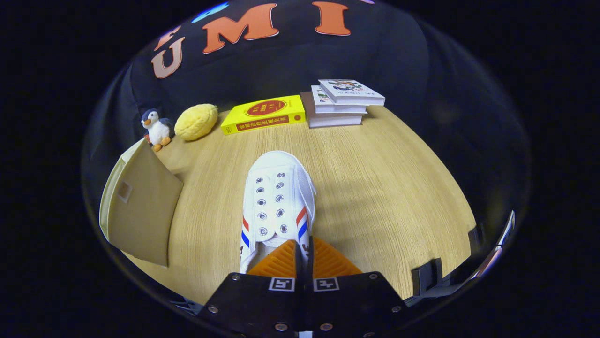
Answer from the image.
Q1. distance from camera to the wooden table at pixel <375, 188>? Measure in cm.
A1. The depth is 25.2 cm.

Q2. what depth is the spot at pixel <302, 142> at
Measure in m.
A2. Roughly 0.366 m from the viewpoint.

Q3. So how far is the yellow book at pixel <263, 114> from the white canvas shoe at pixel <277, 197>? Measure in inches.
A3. Estimated: 14.6 in.

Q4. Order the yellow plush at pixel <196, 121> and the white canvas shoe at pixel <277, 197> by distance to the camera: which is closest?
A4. The white canvas shoe is closest.

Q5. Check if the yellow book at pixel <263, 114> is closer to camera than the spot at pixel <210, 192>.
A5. no

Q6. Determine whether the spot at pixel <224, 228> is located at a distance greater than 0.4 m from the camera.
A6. no

